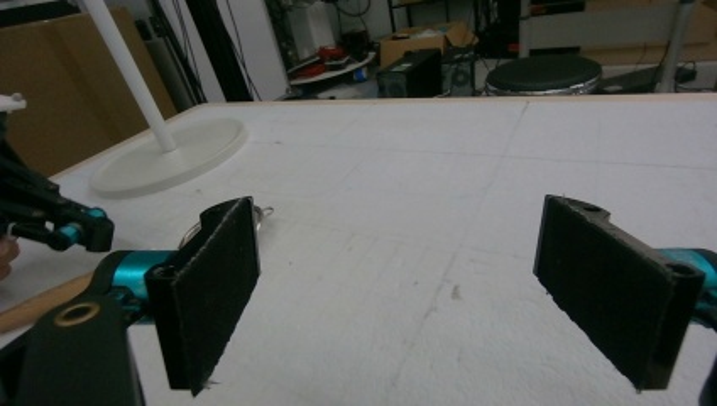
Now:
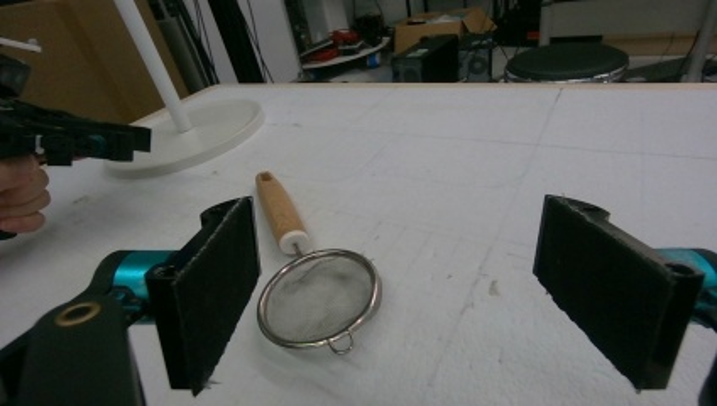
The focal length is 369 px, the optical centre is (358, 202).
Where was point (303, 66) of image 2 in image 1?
[291, 82]
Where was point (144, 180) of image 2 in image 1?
[129, 200]
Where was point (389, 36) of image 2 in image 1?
[375, 51]
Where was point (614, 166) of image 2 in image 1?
[572, 174]
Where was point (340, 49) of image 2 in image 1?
[327, 65]
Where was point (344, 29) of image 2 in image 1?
[330, 45]
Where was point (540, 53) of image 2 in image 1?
[519, 65]
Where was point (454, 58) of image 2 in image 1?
[437, 71]
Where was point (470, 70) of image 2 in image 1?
[454, 82]
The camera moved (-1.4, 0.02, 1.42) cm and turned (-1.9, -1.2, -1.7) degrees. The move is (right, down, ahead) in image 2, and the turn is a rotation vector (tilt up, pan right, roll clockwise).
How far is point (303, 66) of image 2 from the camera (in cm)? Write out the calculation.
Match in image 1: (291, 82)
Lens distortion: small
Without the rotation = (291, 82) rotated by (1.9, 1.2, 1.7) degrees = (302, 67)
Disparity in x = 302 − 303 = -1 px, too small to triangulate
Depth by eye ≈ 295.6 cm
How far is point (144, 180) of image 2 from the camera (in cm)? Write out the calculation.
Match in image 1: (129, 200)
Lens distortion: small
Without the rotation = (129, 200) rotated by (1.9, 1.2, 1.7) degrees = (140, 181)
Disparity in x = 140 − 144 = -4 px, too small to triangulate
Depth by eye ≈ 41.1 cm
